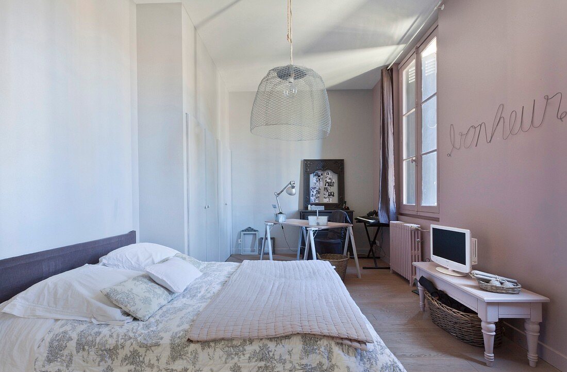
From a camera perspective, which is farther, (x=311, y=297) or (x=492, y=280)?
(x=492, y=280)

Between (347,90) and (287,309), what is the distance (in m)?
4.81

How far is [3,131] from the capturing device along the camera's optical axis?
5.09 feet

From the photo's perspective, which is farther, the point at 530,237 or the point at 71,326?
the point at 530,237

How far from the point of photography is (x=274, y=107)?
101 inches

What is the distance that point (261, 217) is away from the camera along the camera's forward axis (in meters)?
5.49

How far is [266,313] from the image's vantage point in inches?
56.8

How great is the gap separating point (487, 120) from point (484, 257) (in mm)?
1133

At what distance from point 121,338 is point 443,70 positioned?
3500 mm

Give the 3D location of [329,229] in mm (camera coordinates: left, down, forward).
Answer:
(-746, 705, 4688)

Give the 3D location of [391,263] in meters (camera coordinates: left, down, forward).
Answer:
(-1.53, 1.09, 4.11)

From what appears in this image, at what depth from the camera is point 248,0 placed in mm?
2871

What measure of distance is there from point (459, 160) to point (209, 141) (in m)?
2.93

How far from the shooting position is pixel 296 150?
5465 mm

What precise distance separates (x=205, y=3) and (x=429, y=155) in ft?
9.82

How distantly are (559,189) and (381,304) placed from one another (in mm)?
1784

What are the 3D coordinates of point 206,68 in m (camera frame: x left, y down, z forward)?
(1.04, -1.59, 3.93)

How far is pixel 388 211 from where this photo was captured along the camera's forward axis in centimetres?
430

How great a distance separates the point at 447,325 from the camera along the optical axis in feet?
7.53

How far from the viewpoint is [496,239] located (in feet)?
7.51

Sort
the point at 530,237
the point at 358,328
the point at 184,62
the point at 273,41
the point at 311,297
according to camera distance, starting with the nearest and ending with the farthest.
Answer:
the point at 358,328 → the point at 311,297 → the point at 530,237 → the point at 184,62 → the point at 273,41

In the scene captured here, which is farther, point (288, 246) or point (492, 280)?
point (288, 246)

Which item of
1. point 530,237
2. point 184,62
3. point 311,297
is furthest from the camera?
point 184,62
